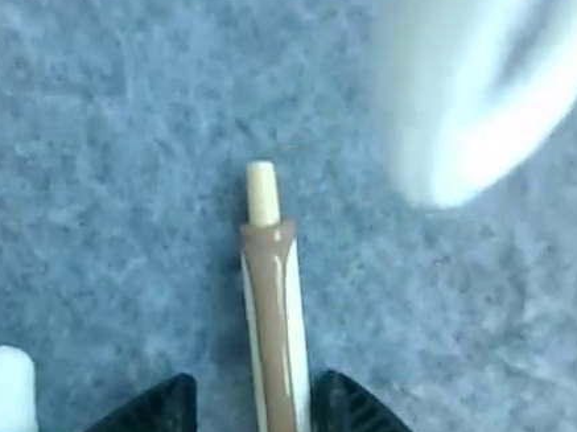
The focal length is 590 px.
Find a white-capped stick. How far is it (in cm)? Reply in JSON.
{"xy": [4, 410], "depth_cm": 10.8}
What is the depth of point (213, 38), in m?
0.11
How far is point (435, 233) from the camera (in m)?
0.12
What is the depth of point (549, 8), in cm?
11.2
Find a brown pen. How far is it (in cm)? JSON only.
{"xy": [276, 344], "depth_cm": 11.0}
